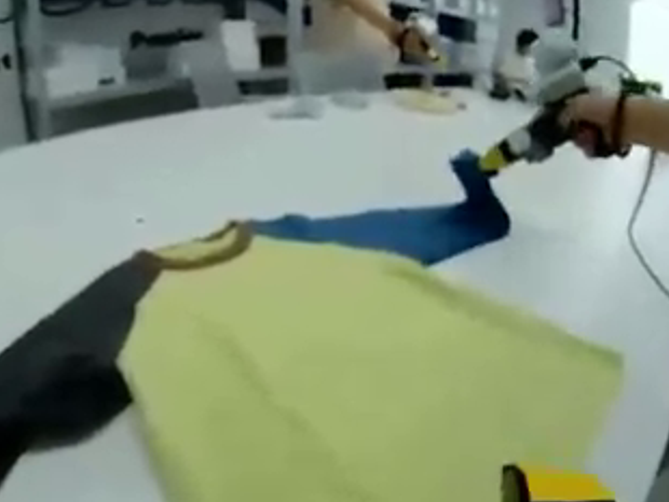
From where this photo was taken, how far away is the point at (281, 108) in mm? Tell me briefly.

It's 1148 mm away.

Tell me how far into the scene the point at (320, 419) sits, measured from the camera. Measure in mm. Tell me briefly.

Depth: 290 mm.

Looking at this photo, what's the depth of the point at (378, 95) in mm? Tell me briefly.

I'd estimate 1567 mm.

